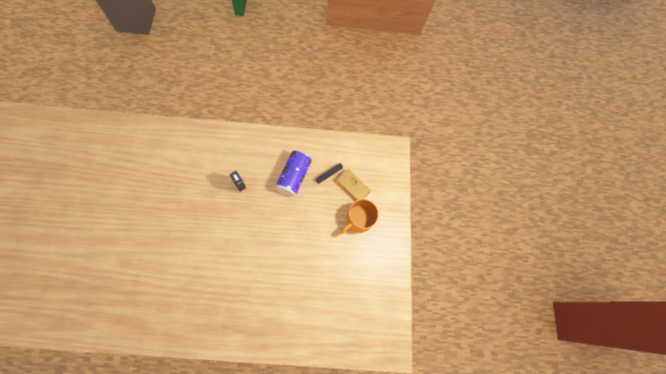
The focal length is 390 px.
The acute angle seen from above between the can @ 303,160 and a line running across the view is 68 deg.
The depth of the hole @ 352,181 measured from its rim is 1.0 cm.
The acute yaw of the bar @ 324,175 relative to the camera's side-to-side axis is 35 deg.
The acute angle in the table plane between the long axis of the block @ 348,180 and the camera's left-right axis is 44 deg.
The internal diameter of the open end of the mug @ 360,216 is 7.7 cm.
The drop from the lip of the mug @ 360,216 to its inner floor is 7.4 cm.
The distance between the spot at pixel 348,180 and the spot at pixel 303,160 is 14.9 cm.
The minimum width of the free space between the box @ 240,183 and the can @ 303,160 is 8.4 cm.
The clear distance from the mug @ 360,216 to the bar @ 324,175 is 11.3 cm.
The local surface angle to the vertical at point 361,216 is 90 deg.
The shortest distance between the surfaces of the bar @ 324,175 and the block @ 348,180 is 1.5 cm.
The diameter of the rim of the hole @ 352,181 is 2.4 cm.
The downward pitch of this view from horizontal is 73 deg.
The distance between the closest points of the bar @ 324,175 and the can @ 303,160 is 3.2 cm.
